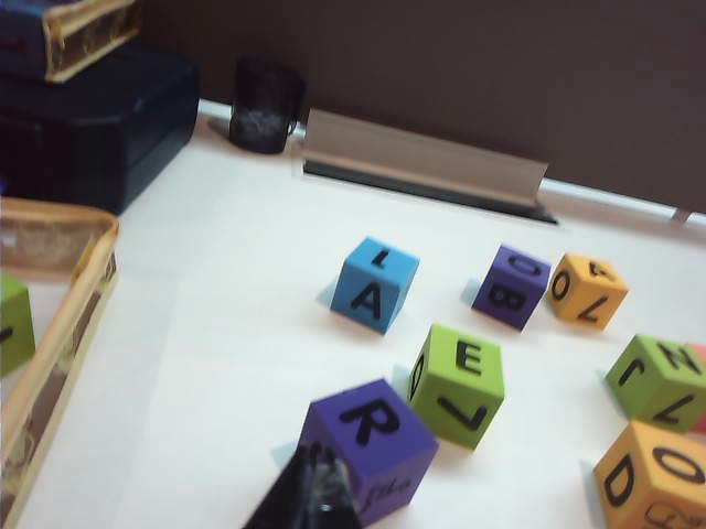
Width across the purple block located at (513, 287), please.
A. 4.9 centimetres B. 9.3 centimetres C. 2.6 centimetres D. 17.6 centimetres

A

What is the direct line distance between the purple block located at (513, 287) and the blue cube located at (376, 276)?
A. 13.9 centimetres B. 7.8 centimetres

A

